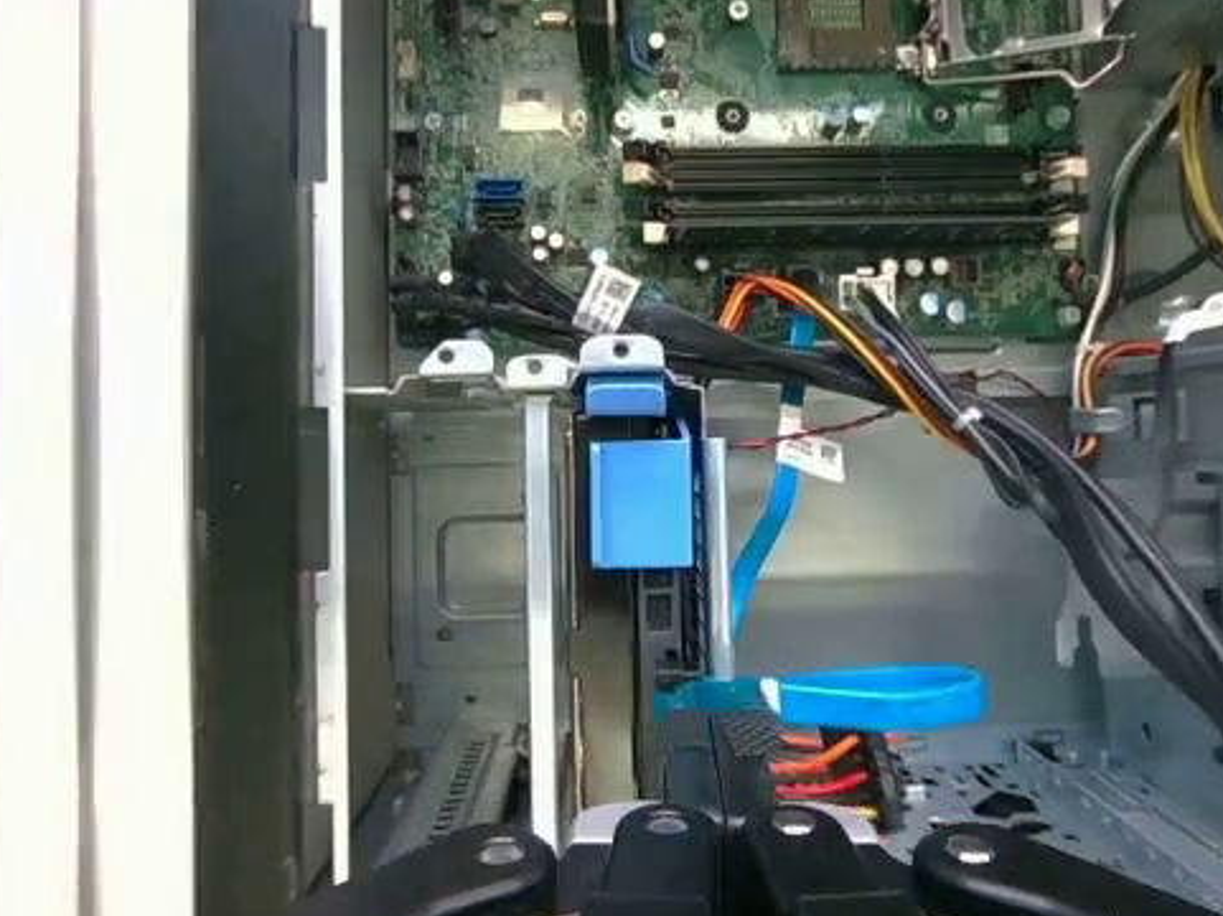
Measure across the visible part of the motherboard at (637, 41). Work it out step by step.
Actual size ≈ 23.4 cm
Edges: (396, 40), (1075, 44)
Size in the image = sqrt((1075 - 396)^2 + (44 - 40)^2) = 679 px
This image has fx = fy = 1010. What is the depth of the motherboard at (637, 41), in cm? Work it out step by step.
Depth = focal length * actual size / size in the image = 1010 * 23.4 / 679 = 34.8 cm
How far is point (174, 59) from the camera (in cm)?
37.0
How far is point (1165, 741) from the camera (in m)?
0.320
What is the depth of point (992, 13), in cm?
36.2
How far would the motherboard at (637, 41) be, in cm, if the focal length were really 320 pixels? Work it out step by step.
Depth = focal length * actual size / size in the image = 320 * 23.4 / 679 = 11.0 cm
